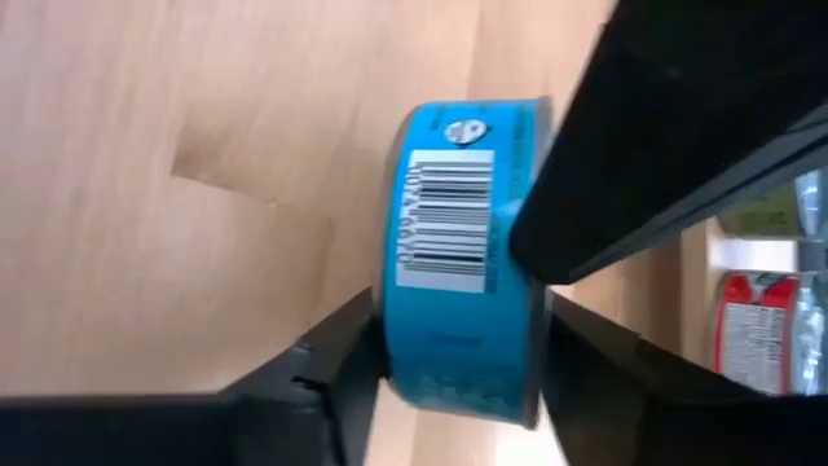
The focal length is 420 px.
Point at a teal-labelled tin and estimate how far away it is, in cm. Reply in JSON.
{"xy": [461, 299], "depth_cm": 8.1}
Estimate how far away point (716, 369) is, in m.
0.21
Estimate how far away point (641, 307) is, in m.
0.26
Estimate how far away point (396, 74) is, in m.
0.15
